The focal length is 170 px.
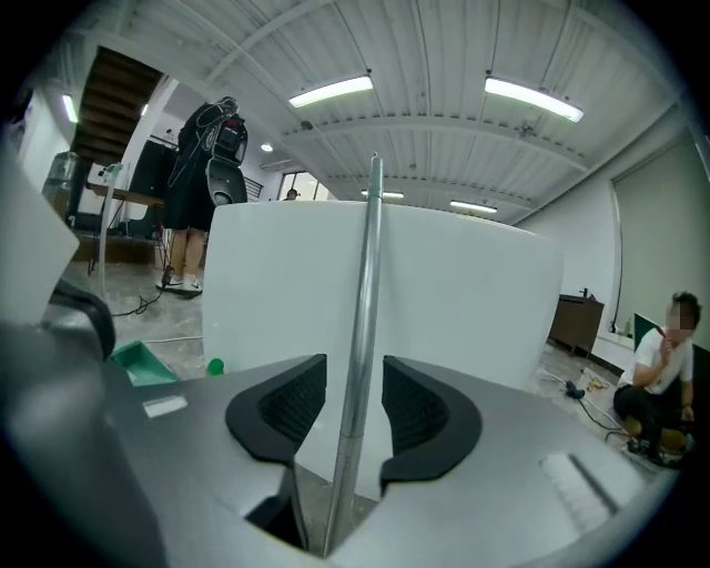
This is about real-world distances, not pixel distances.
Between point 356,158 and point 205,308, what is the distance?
3945mm

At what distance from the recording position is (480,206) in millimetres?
3178

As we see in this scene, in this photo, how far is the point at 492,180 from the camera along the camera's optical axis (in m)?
2.507

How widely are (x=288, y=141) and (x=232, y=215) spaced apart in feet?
12.074

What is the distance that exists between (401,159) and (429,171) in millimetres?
694

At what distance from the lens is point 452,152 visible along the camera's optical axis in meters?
2.235

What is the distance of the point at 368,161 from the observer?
319.0cm

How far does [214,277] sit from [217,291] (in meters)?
0.036

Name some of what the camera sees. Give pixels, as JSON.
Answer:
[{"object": "broom handle", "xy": [366, 276]}]

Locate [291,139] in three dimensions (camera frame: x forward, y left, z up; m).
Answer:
(2.622, 1.239, 2.856)

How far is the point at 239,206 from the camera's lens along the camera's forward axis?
32.8 centimetres

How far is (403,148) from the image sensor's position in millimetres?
2520

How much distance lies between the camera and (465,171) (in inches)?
102.30

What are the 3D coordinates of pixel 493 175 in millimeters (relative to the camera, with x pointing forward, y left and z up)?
(2367, -2737, 2080)

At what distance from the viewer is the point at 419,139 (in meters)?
2.178
